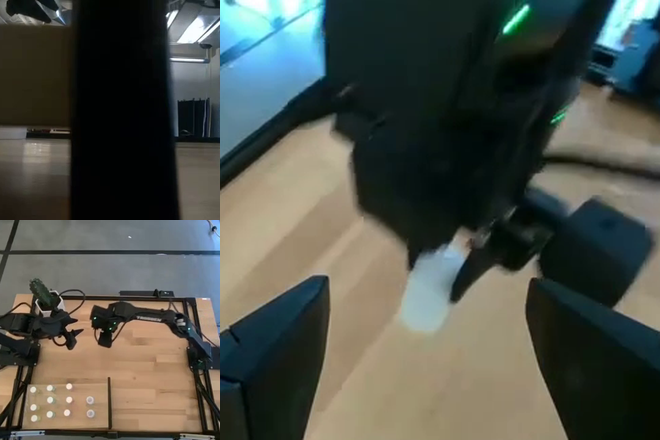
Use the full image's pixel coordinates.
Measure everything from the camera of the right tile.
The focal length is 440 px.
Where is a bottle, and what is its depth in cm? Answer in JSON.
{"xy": [426, 301], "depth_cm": 29.9}
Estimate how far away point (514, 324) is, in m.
0.411
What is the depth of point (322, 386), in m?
0.371
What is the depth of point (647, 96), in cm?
58.9
